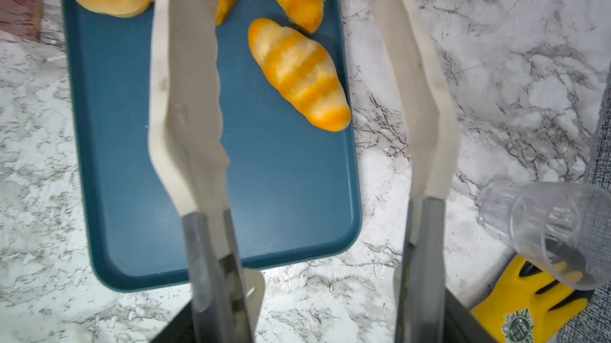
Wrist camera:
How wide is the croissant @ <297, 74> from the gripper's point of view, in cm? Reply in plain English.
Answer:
In reality, the croissant @ <297, 74> is 6.0 cm wide.
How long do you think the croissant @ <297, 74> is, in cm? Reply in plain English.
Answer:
At full length, the croissant @ <297, 74> measures close to 12.9 cm.
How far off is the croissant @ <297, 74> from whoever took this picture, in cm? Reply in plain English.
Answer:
The camera is separated from the croissant @ <297, 74> by 22.5 cm.
